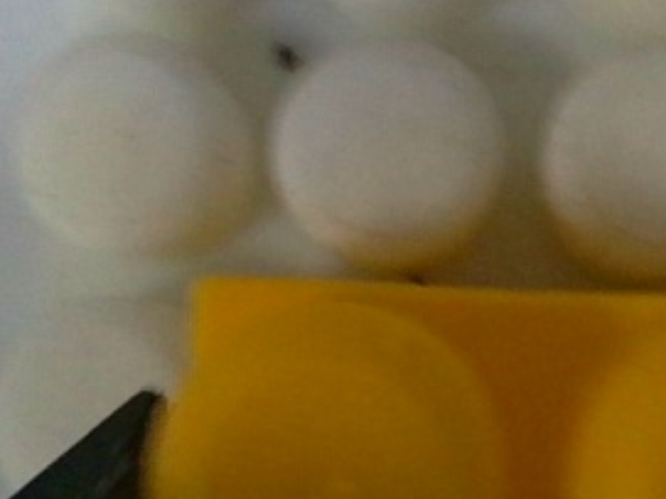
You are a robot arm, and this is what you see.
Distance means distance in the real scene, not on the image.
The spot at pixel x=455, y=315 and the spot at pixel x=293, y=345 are 0.016 m apart.
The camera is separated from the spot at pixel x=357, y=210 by 0.116 m.
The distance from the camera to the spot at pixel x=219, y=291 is 0.093 m.
